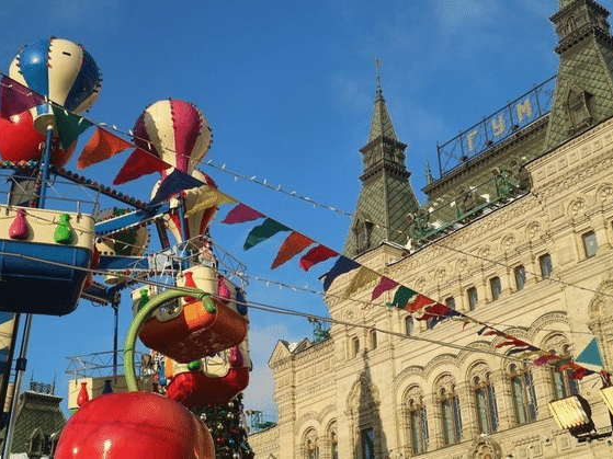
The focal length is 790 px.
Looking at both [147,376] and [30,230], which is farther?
[147,376]

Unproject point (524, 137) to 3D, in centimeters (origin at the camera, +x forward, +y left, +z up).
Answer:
(3153, -876, 370)

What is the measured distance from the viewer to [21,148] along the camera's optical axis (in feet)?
48.6

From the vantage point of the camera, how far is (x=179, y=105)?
1616 centimetres

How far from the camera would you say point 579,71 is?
2766 cm

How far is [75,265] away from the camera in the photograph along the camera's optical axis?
1144 centimetres

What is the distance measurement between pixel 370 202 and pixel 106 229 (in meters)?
21.7

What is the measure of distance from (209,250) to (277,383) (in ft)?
74.5

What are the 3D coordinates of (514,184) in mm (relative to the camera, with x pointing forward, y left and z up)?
(28651, -7600, 1640)

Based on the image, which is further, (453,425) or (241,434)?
(453,425)

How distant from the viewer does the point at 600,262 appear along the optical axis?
76.1ft

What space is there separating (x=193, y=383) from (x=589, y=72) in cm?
1924

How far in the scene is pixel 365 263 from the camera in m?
32.3

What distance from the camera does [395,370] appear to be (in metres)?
29.5

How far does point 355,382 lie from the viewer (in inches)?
1221

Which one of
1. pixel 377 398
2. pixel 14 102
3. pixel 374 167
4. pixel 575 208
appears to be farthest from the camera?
pixel 374 167

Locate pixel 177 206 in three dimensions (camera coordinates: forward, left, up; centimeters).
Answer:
(1544, 253, 45)

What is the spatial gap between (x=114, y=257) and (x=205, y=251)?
186cm

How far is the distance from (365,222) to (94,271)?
24.1 m

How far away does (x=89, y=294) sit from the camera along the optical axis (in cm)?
1736

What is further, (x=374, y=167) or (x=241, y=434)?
(x=374, y=167)

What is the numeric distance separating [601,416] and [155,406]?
17599mm

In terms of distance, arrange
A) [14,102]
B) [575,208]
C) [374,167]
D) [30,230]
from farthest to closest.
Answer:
[374,167] > [575,208] > [14,102] > [30,230]
